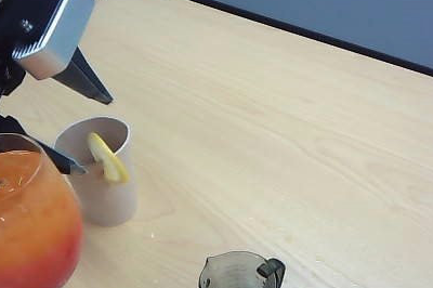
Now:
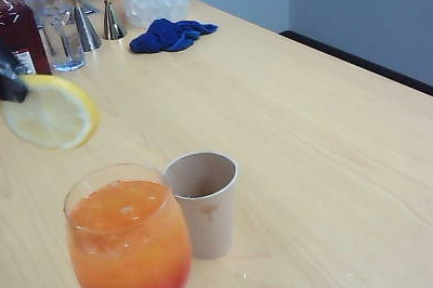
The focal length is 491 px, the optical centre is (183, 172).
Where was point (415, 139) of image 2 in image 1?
[301, 82]
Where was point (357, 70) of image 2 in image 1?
[248, 23]
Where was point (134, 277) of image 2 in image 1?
[18, 252]
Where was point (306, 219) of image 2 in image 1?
[207, 172]
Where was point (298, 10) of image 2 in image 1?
out of view
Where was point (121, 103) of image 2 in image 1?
hidden
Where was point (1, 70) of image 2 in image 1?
moved
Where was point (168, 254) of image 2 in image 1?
[51, 223]
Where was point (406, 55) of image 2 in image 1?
[296, 7]
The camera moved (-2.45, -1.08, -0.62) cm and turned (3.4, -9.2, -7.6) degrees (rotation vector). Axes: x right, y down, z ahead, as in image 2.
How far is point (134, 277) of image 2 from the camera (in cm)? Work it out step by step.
Same point in image 1: (18, 252)
Lens distortion: small
Without the rotation = (18, 252) rotated by (-3.4, 9.2, 7.6) degrees = (90, 261)
Disparity in x = 90 − 134 = -44 px
Pixels from centre = 90 − 183 = -93 px
Depth = (focal length × move right − pixels from centre × move ahead) / disparity = (491 × (-2.45) − (-93) × (-0.62)) / (-44) = (-1202.95 − 57.66) / (-44) = -1260.61 / (-44) = 28.7 cm
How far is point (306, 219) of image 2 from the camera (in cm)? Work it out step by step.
Same point in image 1: (207, 172)
Lens distortion: small
Without the rotation = (207, 172) rotated by (-3.4, 9.2, 7.6) degrees = (285, 210)
Disparity in x = 285 − 306 = -21 px
Pixels from centre = 285 − 183 = 102 px
Depth = (focal length × move right − pixels from centre × move ahead) / disparity = (491 × (-2.45) − 102 × (-0.62)) / (-21) = (-1202.95 − (-63.24)) / (-21) = -1139.71 / (-21) = 54.3 cm
